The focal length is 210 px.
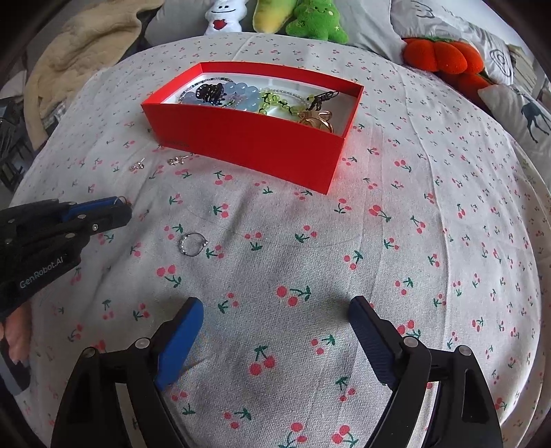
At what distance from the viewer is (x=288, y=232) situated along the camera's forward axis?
0.436ft

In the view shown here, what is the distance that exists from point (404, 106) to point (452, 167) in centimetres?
13.1

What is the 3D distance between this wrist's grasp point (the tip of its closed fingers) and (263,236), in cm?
4.2

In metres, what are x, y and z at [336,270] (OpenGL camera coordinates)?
(0.036, -0.016, -0.122)

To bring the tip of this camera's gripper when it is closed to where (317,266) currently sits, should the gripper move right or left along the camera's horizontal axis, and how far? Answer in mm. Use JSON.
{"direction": "right", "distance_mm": 23}

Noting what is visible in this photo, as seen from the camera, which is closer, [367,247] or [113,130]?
[367,247]

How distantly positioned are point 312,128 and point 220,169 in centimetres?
8.4

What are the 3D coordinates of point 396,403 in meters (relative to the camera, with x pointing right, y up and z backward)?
(0.035, -0.047, -0.041)

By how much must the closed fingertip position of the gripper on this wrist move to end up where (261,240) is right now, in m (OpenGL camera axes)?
(-0.011, 0.038, -0.001)

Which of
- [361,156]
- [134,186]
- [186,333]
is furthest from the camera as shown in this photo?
[361,156]

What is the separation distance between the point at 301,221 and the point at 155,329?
114mm

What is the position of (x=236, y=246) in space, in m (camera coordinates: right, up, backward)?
(-0.025, -0.003, -0.128)

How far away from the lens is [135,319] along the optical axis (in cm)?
10.6

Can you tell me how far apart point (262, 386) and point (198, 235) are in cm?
9.9

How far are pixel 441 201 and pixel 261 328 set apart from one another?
0.629ft

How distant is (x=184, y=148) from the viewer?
171 millimetres

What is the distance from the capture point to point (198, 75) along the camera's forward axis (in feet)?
0.555

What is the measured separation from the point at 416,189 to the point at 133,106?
374 mm

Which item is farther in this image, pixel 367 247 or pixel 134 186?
pixel 134 186

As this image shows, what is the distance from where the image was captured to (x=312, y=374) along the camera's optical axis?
0.313 feet

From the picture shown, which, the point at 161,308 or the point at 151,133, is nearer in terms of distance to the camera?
the point at 161,308

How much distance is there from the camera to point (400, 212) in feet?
0.478

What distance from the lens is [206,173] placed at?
0.516 ft

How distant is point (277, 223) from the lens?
5.32 inches

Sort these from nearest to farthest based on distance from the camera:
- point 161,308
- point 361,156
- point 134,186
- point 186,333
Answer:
point 186,333 < point 161,308 < point 134,186 < point 361,156

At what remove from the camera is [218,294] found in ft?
0.381

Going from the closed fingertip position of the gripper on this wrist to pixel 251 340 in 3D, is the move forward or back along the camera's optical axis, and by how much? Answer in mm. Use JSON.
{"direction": "back", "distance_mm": 25}
